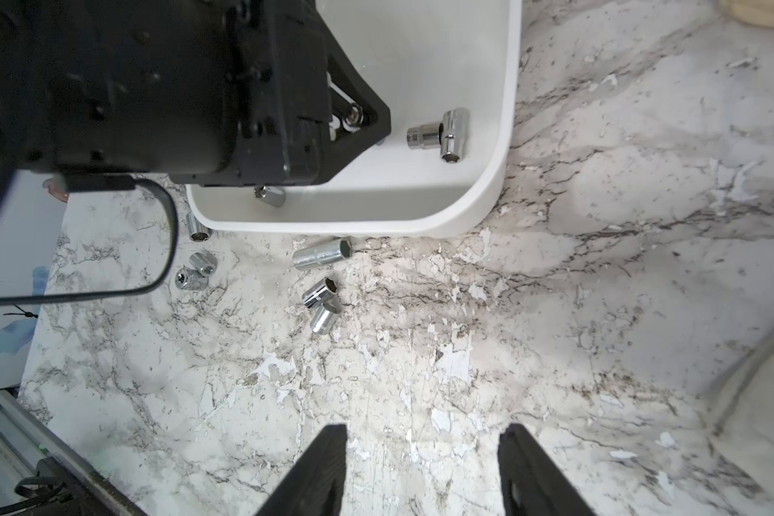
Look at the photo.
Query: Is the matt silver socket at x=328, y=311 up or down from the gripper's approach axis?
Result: It's down in the gripper's frame.
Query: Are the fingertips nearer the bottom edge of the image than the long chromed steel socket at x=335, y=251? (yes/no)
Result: Yes.
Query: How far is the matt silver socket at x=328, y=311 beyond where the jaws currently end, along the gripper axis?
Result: It's 135 mm.
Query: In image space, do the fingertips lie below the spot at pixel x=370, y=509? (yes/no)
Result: No.
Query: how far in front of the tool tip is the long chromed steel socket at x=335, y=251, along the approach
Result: Approximately 156 mm.
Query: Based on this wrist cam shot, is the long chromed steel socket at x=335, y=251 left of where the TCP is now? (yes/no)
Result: Yes.
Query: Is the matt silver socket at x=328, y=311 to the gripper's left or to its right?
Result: It's left for the matt silver socket at x=328, y=311.
